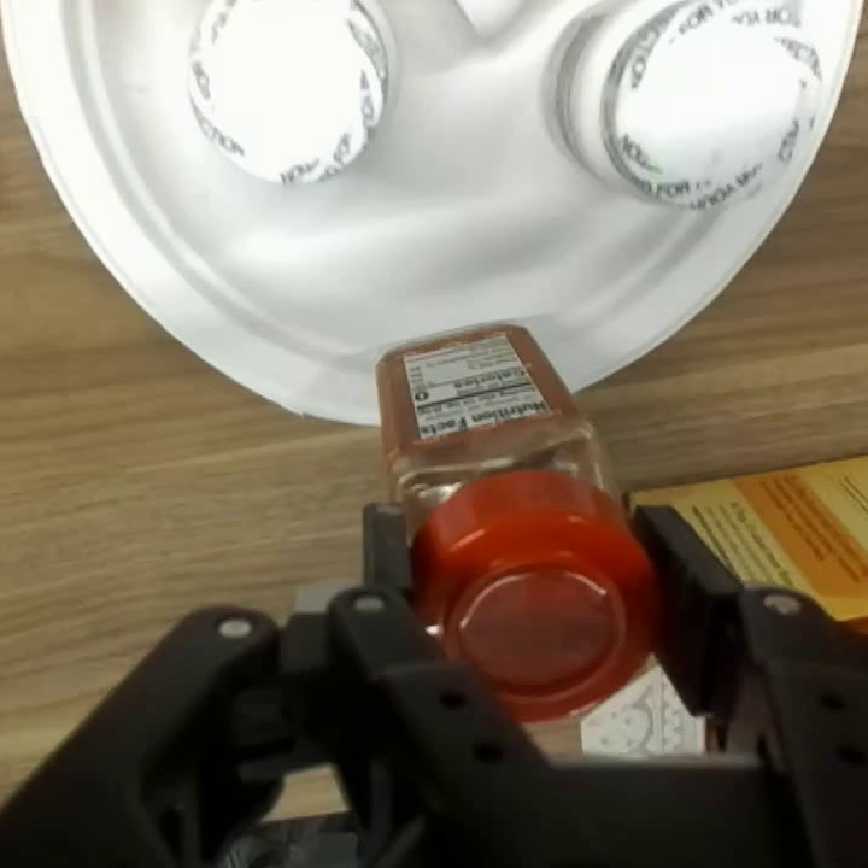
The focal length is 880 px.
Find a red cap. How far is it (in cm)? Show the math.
Pixel: (537, 582)
Edge pixels: (462, 490), (620, 686)
Apparent span = √((620 - 462)² + (686 - 490)²) = 252 px
Real span ≈ 4.3 cm
Distance from the camera = focal length × real span / apparent span = 880 × 4.3 / 252 = 15.0 cm
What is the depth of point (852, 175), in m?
0.257
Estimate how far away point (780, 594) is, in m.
0.128
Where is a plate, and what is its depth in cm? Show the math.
Pixel: (462, 233)
Edge pixels: (69, 212), (783, 212)
Apparent span = 783 - 69 = 714 px
Real span ≈ 20.0 cm
Distance from the camera = focal length × real span / apparent span = 880 × 20.0 / 714 = 24.6 cm
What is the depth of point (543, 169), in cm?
25.9
